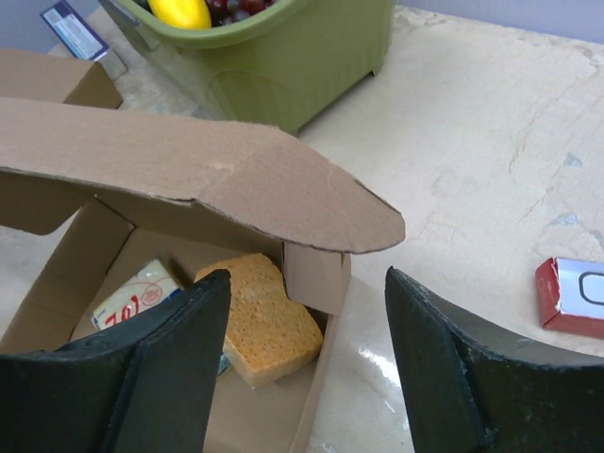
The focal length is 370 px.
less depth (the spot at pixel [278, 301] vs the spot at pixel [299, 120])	the spot at pixel [278, 301]
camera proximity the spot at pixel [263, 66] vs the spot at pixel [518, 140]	the spot at pixel [263, 66]
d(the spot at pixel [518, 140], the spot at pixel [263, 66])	0.274 metres
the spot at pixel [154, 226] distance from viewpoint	0.397 metres
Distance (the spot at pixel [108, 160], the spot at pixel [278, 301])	0.217 metres
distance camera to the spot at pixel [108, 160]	0.112 metres
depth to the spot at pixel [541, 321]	0.303 metres
